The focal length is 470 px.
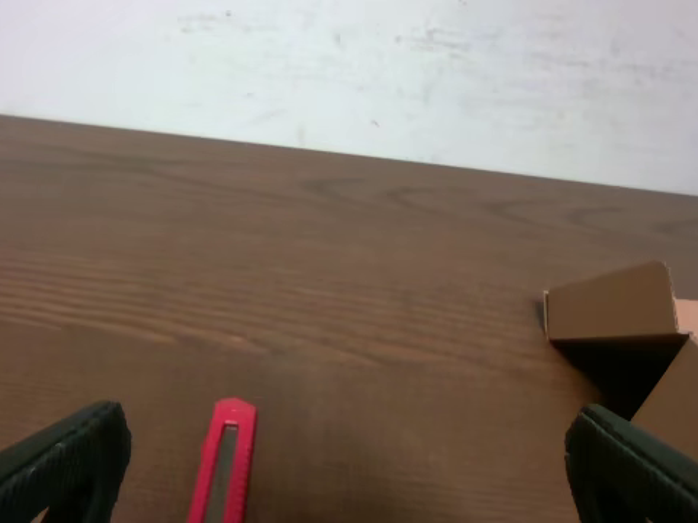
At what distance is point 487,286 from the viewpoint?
0.40 m

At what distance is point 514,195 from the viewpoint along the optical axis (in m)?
0.55

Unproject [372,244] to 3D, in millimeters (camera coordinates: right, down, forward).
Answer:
(22, -15, 433)

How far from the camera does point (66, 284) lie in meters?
0.35

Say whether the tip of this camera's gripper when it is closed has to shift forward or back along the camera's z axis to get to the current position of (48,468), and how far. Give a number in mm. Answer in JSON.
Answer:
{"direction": "back", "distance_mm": 23}

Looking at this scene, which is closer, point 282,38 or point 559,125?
point 282,38

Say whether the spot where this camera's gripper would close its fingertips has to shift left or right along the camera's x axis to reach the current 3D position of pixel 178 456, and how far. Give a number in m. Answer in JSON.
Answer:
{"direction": "left", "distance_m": 0.088}

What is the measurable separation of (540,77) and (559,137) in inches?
3.05

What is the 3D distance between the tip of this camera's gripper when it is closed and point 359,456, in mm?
180

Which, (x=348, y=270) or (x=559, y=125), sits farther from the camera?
(x=559, y=125)

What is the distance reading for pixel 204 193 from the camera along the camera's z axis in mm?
475

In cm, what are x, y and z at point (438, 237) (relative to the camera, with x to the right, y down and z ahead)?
(8.6, -2.3, 45.5)

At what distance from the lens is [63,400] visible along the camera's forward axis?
266 millimetres

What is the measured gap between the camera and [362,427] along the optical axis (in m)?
0.27

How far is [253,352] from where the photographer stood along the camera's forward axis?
0.31 meters

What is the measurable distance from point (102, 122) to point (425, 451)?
54.6 centimetres

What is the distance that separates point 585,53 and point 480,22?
11.9 centimetres

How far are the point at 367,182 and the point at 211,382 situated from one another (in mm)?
315

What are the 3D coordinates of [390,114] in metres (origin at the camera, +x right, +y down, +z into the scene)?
(0.048, -0.172, 0.552)

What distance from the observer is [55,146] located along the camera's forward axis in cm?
52.9

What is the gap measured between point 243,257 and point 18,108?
0.41 metres

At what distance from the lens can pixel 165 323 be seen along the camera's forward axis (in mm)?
324

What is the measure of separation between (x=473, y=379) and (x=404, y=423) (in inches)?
2.46

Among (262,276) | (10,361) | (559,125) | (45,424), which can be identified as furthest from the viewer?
(559,125)

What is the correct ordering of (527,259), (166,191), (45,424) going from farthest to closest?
(166,191)
(527,259)
(45,424)

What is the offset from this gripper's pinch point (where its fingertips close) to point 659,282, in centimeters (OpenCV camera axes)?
(16.0, -2.3, 14.5)
